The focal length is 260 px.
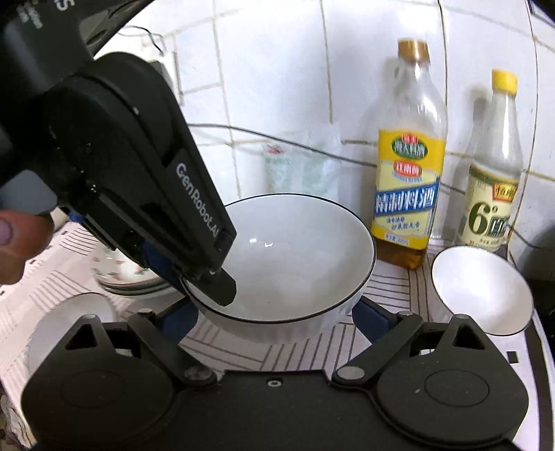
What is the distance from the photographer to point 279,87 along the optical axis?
29.8 centimetres

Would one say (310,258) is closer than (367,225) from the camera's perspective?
Yes

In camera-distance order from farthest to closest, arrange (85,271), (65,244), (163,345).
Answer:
(65,244) > (85,271) > (163,345)

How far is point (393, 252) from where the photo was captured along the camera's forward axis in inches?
10.98

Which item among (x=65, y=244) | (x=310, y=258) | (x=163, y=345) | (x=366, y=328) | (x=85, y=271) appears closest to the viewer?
(x=163, y=345)

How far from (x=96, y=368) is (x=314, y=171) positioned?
0.293m

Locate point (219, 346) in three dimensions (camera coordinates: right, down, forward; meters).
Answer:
(-0.050, 0.099, 0.219)

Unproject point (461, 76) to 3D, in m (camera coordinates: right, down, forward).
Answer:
(0.226, -0.196, 0.203)

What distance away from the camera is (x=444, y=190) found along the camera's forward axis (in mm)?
281

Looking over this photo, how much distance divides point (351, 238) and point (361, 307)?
4.9 centimetres

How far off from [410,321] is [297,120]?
0.989 ft

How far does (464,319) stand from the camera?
2.84 inches

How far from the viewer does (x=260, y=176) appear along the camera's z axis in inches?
14.99

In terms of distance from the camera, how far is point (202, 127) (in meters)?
0.365

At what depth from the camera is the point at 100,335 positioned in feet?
0.207

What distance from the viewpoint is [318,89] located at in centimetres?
28.4

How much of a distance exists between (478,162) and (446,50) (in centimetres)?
14.5

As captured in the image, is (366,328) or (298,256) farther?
(298,256)

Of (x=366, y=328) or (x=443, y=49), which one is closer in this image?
(x=366, y=328)

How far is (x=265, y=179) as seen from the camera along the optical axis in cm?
37.9

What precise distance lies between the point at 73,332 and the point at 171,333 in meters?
0.042

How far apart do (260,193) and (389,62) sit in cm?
26.6

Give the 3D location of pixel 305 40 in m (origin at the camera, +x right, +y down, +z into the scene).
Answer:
(0.038, -0.246, 0.251)
